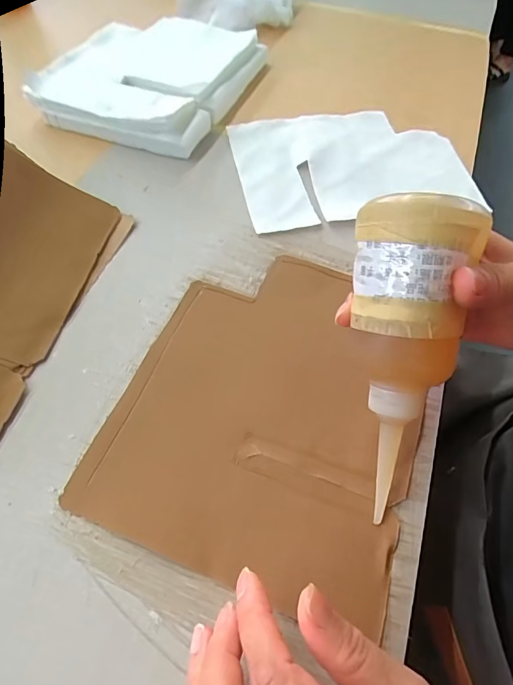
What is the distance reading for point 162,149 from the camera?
1.425 feet

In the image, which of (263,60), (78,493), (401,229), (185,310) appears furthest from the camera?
(263,60)

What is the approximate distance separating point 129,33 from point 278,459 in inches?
21.31

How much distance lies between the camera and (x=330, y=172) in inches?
16.65

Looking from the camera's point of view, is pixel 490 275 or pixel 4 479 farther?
pixel 4 479

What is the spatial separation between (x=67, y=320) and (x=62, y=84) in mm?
305

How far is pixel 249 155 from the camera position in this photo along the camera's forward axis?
0.438 m

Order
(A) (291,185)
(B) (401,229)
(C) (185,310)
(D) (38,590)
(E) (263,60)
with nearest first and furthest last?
(B) (401,229) → (D) (38,590) → (C) (185,310) → (A) (291,185) → (E) (263,60)

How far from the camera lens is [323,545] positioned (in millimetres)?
246

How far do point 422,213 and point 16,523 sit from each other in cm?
27.6

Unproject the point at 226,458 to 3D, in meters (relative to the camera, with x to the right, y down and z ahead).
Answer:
(-0.019, 0.073, 0.272)

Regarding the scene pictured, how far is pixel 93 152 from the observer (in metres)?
0.441

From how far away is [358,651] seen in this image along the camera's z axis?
0.177 meters

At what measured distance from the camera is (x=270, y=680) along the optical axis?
0.163 meters

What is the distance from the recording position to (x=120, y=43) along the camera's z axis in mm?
522

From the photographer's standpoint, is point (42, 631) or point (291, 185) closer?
point (42, 631)

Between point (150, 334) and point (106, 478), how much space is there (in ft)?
0.362

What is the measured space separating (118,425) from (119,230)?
0.184m

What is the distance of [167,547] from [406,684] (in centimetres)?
13.1

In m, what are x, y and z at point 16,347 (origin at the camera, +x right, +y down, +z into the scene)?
(-0.171, 0.004, 0.305)

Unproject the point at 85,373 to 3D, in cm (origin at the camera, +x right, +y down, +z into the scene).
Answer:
(-12.1, 2.2, 30.3)

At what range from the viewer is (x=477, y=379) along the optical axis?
40.9 centimetres
